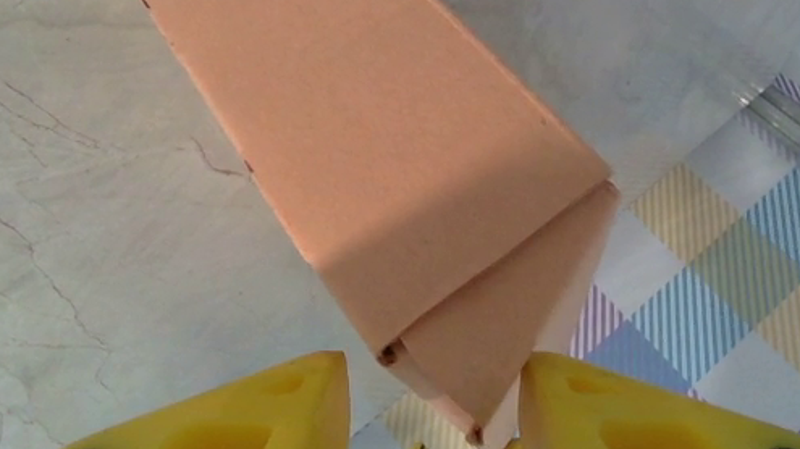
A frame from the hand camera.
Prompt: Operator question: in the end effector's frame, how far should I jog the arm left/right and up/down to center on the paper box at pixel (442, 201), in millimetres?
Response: right 1 mm and up 26 mm

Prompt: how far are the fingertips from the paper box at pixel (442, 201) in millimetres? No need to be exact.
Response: 27 mm

